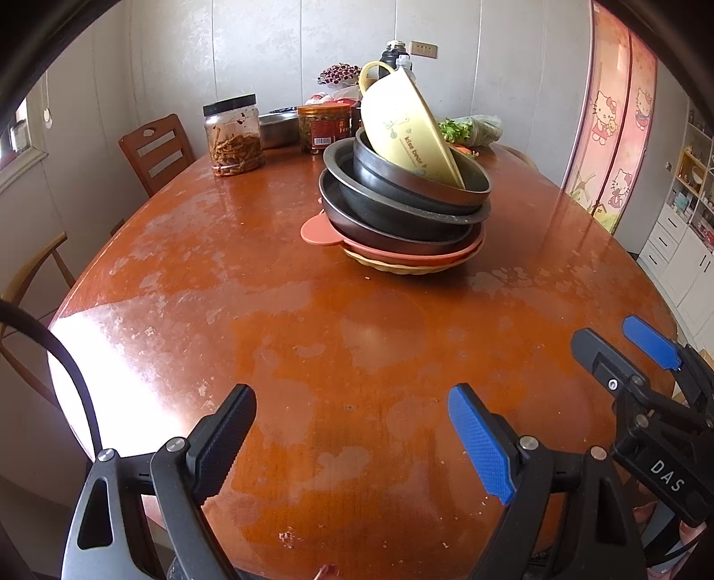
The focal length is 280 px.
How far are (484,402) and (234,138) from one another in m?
0.479

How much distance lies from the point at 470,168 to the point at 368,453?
0.793ft

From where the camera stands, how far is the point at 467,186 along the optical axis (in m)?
0.212

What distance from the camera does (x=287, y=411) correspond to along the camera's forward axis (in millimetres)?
140

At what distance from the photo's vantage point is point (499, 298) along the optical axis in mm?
200

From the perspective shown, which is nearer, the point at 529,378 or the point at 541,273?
the point at 529,378

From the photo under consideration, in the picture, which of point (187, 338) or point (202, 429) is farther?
point (187, 338)

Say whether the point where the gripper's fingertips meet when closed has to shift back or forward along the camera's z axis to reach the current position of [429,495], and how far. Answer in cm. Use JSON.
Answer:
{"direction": "back", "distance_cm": 2.1}

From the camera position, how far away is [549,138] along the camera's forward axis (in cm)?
102.5

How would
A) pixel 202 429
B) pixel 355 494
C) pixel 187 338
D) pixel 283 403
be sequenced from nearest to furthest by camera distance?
pixel 202 429 → pixel 355 494 → pixel 283 403 → pixel 187 338

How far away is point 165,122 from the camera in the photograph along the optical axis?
31.33 inches

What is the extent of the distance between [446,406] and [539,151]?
169.7 centimetres

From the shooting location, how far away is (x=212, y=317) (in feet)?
0.603

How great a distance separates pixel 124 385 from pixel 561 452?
24.6 centimetres

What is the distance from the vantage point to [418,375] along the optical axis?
155mm

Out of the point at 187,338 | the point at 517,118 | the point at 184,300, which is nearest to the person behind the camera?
the point at 187,338

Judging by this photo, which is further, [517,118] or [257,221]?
[517,118]

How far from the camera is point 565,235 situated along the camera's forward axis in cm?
28.9

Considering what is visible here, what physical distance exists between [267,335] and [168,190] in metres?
0.433

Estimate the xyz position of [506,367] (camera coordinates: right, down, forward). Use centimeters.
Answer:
(9.9, 3.6, 15.7)

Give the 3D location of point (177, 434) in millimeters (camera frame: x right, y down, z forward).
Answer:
(-103, 71, 124)

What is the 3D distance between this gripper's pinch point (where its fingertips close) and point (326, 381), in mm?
28

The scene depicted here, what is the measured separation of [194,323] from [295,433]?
0.377ft

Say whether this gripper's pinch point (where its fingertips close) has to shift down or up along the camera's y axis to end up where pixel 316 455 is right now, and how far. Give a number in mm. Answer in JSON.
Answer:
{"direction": "down", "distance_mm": 37}

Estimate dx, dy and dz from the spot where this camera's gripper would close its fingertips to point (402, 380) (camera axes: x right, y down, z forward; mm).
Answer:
(28, 5, 23)

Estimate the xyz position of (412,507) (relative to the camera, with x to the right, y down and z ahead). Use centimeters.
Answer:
(2.8, 9.3, 10.5)

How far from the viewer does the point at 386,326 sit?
180 mm
